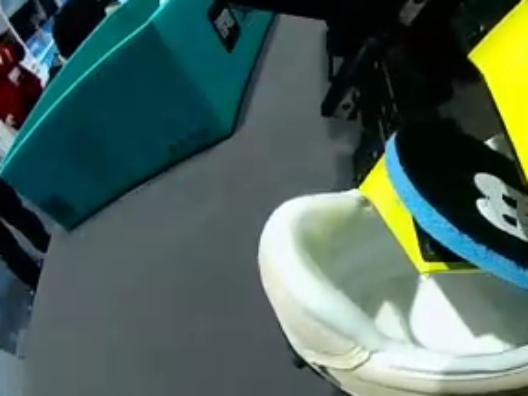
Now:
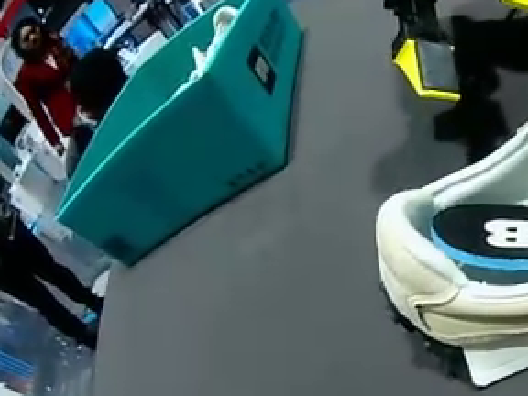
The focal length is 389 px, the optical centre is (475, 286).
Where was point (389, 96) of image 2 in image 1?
hidden
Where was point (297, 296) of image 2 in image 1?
[218, 293]
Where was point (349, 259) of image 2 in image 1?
hidden
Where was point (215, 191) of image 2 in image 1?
[157, 157]
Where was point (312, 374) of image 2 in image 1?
[223, 392]
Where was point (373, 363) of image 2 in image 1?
[288, 392]
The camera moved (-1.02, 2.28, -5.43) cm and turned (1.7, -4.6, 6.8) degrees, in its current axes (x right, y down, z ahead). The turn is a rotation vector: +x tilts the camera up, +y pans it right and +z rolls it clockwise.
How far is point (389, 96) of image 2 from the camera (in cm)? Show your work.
Match in image 1: hidden, so can't triangulate
Depth by eye ≈ 36.1 cm
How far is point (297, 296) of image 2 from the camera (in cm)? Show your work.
Match in image 1: (218, 293)
Lens distortion: too large to triangulate
Depth by eye ≈ 28.3 cm
